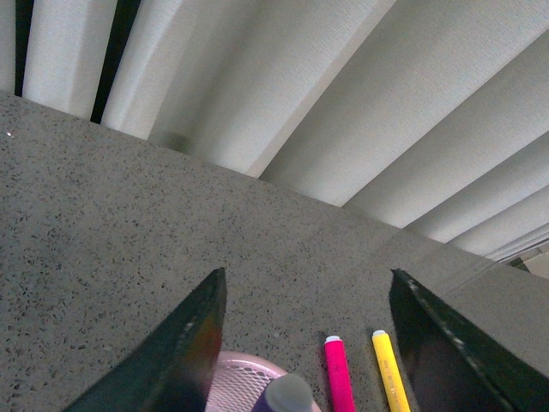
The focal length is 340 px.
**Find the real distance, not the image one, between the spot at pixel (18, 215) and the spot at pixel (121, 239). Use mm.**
About 64 mm.

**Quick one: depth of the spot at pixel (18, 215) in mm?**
About 220 mm.

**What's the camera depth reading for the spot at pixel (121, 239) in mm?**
About 251 mm.

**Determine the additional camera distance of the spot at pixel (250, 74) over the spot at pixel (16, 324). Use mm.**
About 146 mm.

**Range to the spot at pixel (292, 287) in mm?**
About 322 mm.

